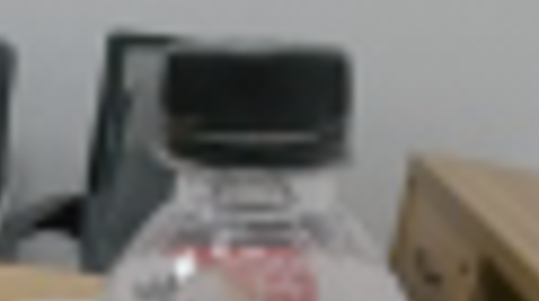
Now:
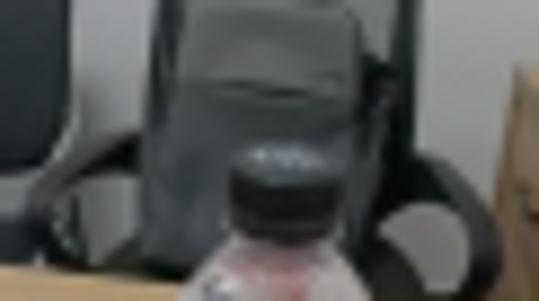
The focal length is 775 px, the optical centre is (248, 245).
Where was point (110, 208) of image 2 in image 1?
hidden
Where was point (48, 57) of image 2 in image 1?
out of view
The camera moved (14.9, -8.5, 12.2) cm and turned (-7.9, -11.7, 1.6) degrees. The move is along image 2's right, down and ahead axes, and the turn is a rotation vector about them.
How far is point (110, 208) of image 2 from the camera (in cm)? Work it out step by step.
Match in image 1: hidden, so can't triangulate
Depth ≈ 178.0 cm
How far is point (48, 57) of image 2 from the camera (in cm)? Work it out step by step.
Match in image 1: out of view, so can't triangulate
Depth ≈ 133.3 cm
